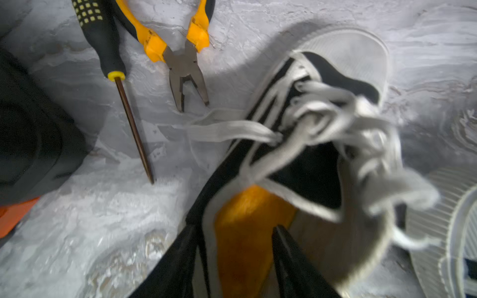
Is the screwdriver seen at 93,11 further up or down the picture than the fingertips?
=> Up
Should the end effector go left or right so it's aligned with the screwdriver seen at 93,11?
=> Left
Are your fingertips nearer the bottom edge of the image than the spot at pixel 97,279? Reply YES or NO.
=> NO
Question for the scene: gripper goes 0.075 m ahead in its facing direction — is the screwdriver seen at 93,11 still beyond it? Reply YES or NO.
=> YES
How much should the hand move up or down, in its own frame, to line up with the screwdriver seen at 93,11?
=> Up: 0.116 m
